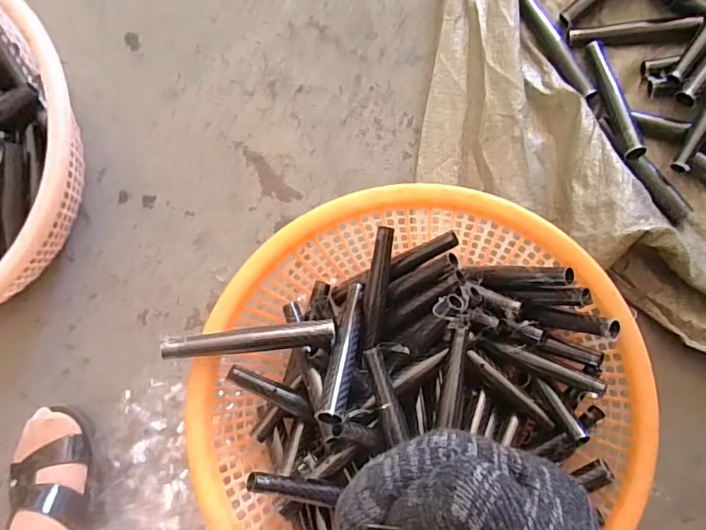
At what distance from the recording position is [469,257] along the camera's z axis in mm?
542

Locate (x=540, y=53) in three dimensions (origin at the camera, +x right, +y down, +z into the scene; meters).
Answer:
(0.218, -0.239, 0.590)

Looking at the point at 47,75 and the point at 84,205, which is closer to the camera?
the point at 47,75

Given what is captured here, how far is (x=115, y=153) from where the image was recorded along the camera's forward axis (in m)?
0.66

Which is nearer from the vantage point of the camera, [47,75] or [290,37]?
[47,75]

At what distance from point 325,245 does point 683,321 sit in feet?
1.27

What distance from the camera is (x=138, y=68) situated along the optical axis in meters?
0.68

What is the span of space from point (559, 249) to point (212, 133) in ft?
1.39

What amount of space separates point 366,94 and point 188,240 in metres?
0.27

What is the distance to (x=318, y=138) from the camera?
629 mm

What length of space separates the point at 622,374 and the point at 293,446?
32.1cm

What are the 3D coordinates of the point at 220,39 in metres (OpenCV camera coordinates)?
(-0.151, -0.265, 0.669)

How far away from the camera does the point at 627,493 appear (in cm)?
40.5

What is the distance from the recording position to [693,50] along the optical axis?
54.3 cm

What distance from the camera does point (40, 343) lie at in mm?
637

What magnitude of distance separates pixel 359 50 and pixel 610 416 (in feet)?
1.63

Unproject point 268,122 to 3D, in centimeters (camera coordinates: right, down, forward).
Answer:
(-9.4, -16.3, 64.1)

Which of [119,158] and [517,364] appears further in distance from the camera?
[119,158]

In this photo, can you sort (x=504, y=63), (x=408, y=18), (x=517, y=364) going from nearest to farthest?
(x=517, y=364) → (x=504, y=63) → (x=408, y=18)

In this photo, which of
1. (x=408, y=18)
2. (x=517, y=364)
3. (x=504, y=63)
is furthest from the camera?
(x=408, y=18)

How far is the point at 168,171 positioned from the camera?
0.65 meters

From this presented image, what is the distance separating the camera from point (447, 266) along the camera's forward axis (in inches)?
19.12

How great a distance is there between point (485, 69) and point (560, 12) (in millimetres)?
119
